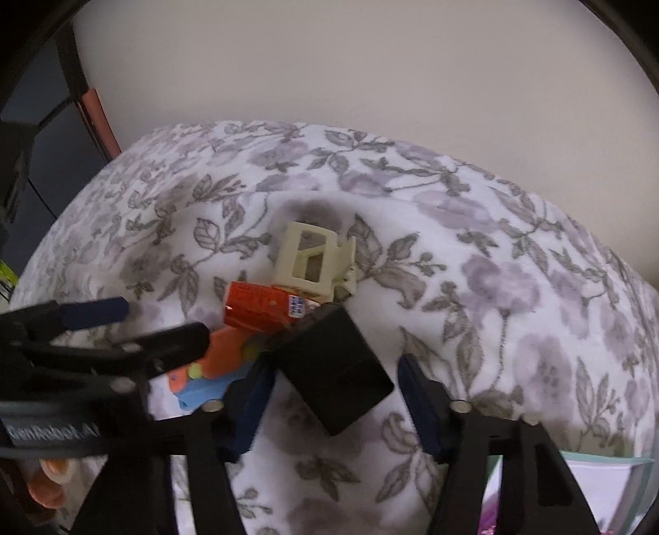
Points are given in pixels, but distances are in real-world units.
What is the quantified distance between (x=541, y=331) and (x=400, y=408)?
0.384 ft

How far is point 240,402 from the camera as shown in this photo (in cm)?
7.5

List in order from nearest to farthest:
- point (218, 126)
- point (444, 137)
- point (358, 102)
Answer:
point (444, 137), point (358, 102), point (218, 126)

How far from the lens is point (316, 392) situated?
10.0 centimetres

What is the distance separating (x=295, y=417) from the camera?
12.7cm

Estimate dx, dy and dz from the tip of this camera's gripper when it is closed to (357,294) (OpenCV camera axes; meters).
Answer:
(0.014, -0.034, 0.033)

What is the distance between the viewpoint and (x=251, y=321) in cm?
11.6

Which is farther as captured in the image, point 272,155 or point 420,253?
point 272,155

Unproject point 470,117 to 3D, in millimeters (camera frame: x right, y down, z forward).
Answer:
(153, -192, 204)

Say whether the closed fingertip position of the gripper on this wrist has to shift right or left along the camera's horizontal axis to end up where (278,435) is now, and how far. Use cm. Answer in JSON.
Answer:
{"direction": "left", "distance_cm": 3.2}

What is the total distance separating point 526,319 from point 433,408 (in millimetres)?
125

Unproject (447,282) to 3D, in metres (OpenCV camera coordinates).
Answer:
(0.077, -0.005, 0.160)

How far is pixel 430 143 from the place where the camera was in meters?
0.26

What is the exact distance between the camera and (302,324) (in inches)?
4.34

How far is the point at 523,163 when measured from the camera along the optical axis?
0.20 m

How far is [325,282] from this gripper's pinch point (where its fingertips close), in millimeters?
44

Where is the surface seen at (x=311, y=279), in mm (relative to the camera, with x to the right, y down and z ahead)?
(-13, -6, 146)

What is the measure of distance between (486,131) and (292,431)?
1.088 ft

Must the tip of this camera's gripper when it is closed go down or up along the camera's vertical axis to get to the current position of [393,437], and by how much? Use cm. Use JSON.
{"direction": "down", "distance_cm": 4.3}

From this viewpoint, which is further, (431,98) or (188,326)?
(431,98)

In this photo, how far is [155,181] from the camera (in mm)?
284

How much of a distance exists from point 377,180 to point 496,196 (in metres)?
0.12

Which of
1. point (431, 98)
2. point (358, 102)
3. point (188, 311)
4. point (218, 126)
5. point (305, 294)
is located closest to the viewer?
point (305, 294)

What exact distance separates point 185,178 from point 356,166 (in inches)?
8.72

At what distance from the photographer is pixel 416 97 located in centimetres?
22.1

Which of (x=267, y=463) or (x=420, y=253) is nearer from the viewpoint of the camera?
(x=267, y=463)

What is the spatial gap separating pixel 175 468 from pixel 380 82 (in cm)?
41.5
